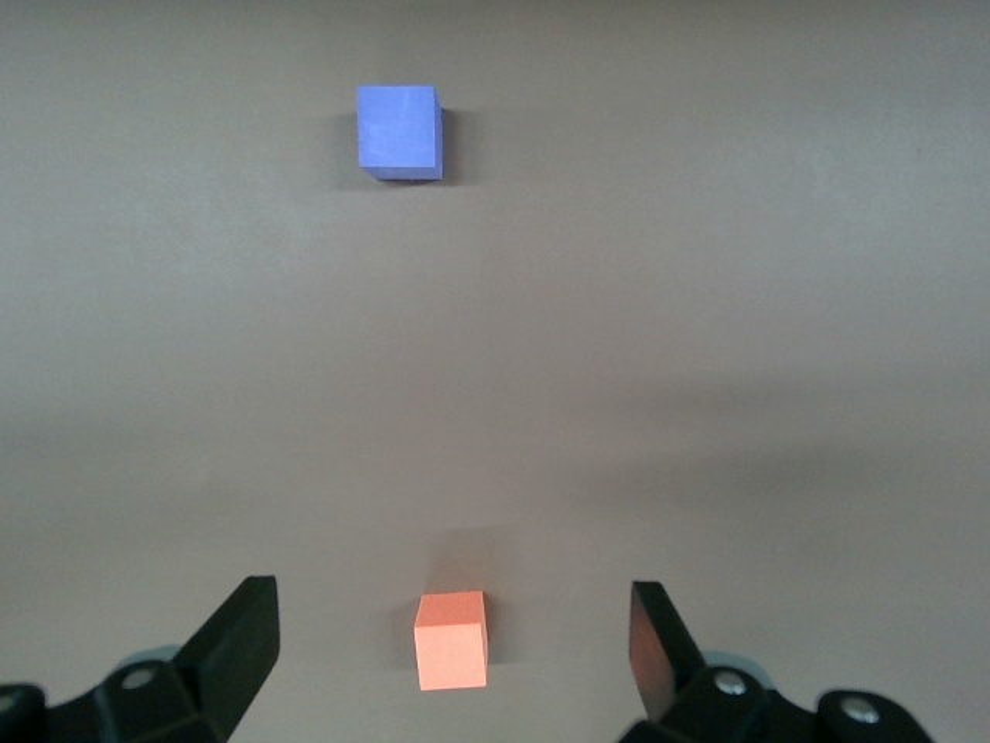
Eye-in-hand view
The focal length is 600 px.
Test: the blue block width greater than 130 millimetres? (yes/no)
Answer: no
